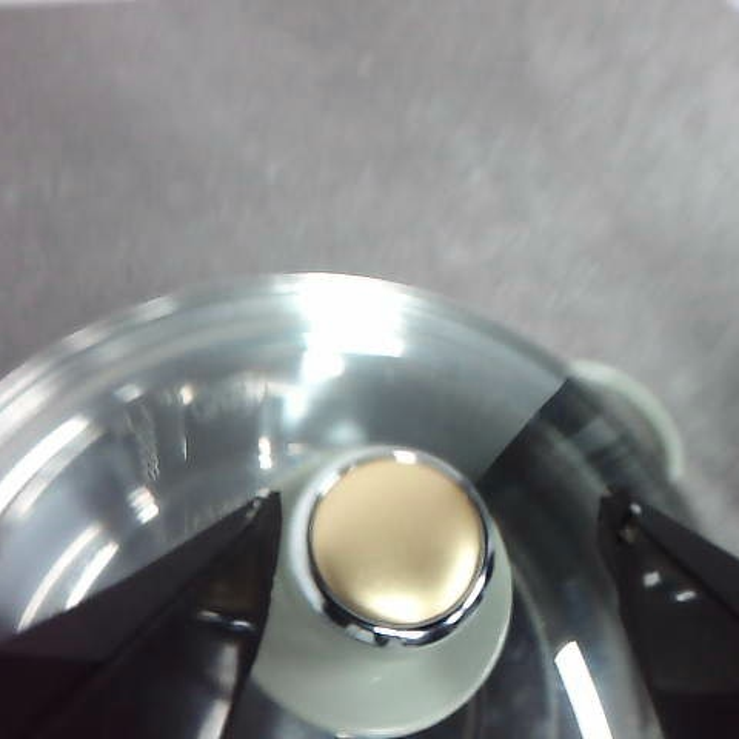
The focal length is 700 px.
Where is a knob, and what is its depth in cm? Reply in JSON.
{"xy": [397, 542], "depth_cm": 15.7}
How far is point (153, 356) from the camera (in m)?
0.235
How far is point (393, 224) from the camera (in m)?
0.494
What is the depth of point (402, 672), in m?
0.165
